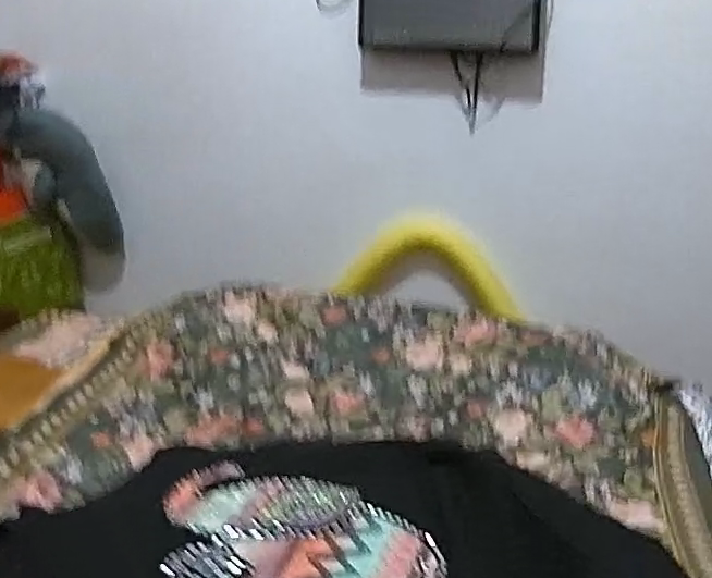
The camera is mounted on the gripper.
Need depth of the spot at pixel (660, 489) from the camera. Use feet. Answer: I'd say 1.9 ft.
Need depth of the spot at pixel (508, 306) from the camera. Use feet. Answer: I'd say 5.2 ft.
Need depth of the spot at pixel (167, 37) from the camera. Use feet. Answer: I'd say 5.5 ft.
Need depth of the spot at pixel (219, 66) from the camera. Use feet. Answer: I'd say 5.4 ft.
